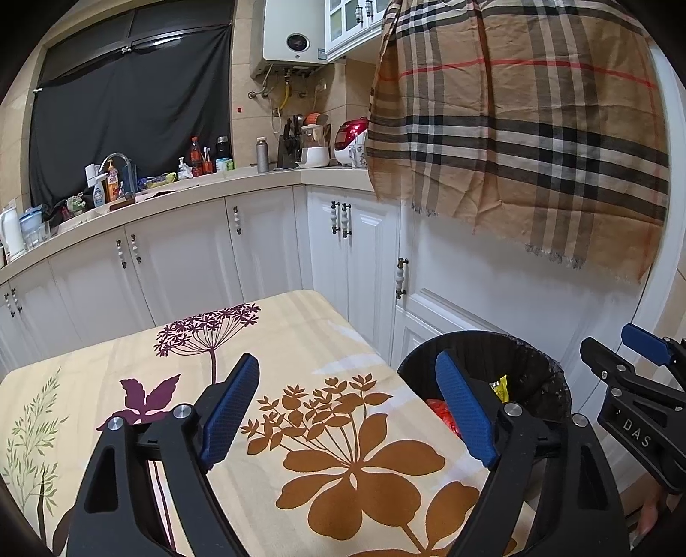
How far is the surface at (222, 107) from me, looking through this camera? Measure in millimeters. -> about 1172 mm
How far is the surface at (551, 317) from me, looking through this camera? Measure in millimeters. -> about 374 mm
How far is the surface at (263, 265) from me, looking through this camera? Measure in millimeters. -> about 1124 mm
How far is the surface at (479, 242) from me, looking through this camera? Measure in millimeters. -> about 479 mm
